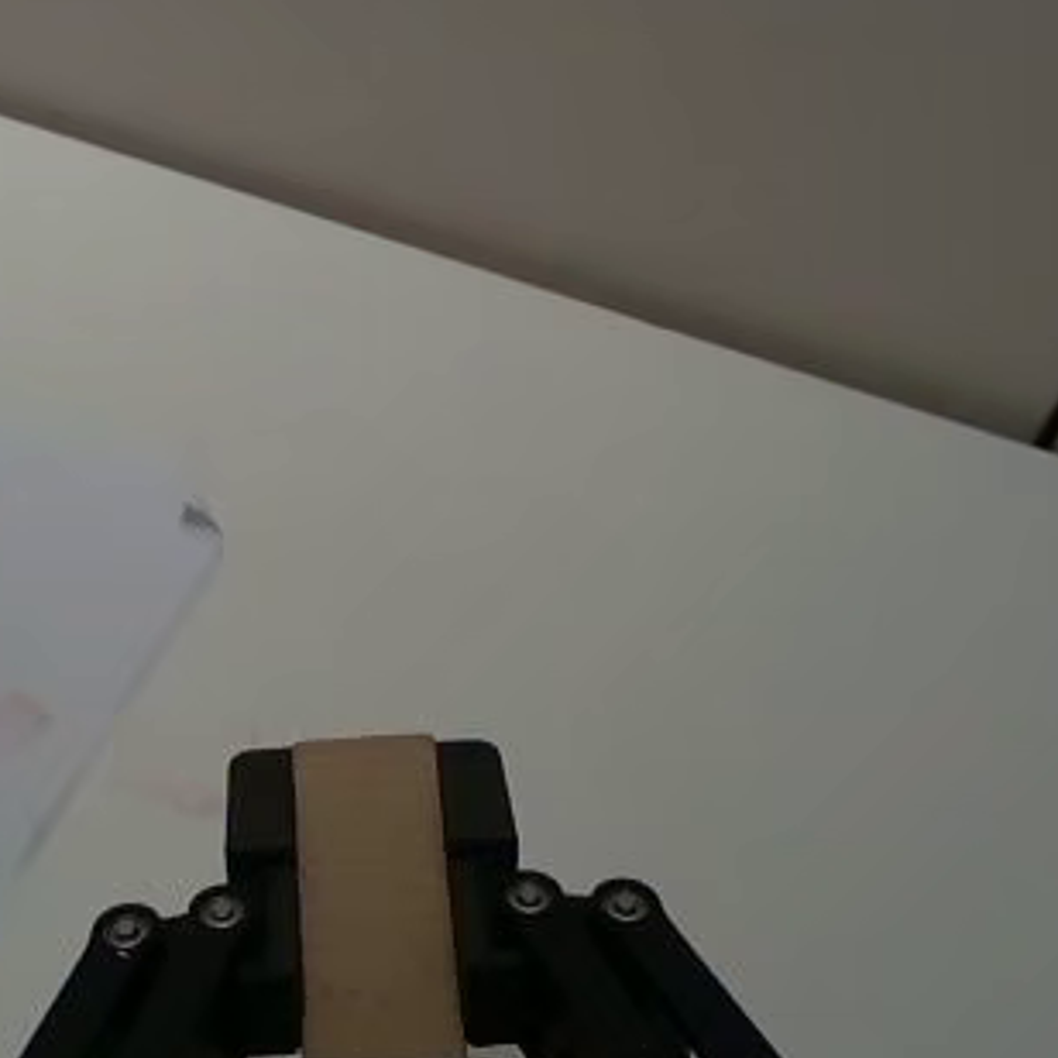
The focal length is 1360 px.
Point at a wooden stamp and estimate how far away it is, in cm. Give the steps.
Position in the image: (369, 901)
Edge pixels: (299, 905), (447, 897)
Apparent span = sqrt((447 - 299)**2 + (905 - 897)**2) = 148 px
Real span ~ 1.6 cm
Distance from the camera = focal length * real span / apparent span = 1360 * 1.6 / 148 = 14.7 cm
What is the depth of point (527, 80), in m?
0.376
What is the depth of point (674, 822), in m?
0.268
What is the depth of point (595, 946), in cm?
13.9
